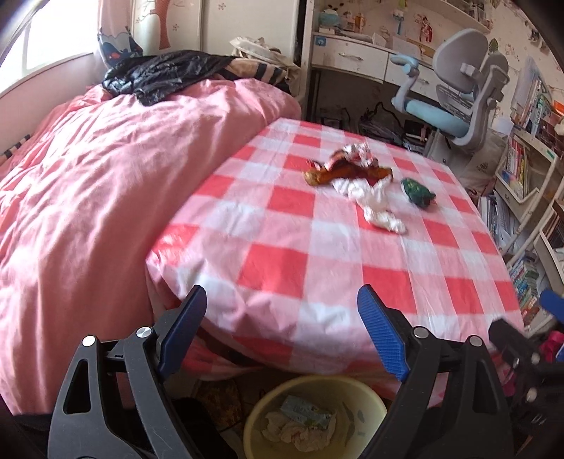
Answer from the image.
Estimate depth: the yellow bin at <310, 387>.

Approximately 28.4 centimeters.

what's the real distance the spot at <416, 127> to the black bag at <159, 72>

Best guess: 169.2 centimeters.

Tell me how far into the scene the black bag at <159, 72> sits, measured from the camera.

It's 55.8 centimeters away.

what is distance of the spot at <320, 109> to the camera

The depth is 146.8 centimeters.

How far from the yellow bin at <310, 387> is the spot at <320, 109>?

About 168.7 centimeters, straight-line.

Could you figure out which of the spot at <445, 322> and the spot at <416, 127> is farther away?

The more distant is the spot at <416, 127>.

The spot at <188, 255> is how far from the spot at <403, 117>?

Best guess: 183.0 centimeters.

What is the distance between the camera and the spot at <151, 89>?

44.5 centimeters.

